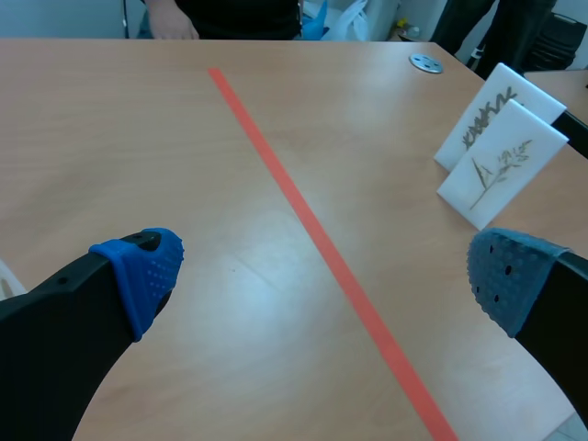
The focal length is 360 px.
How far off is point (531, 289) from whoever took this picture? Approx. 8.5 cm.
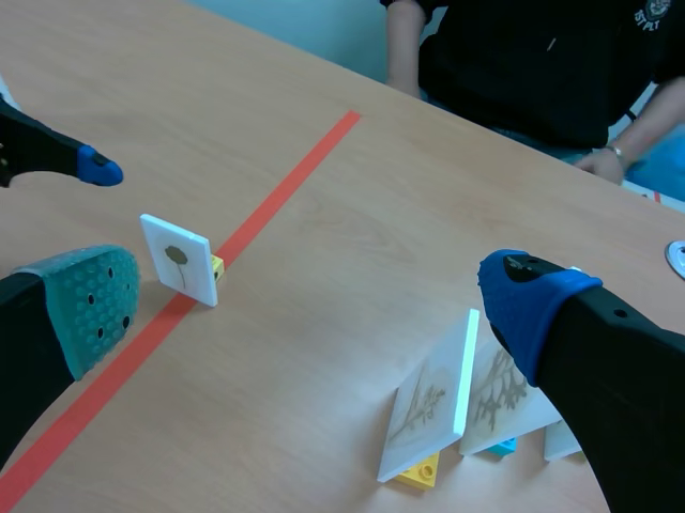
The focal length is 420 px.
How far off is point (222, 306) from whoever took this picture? Approx. 37.1 cm.
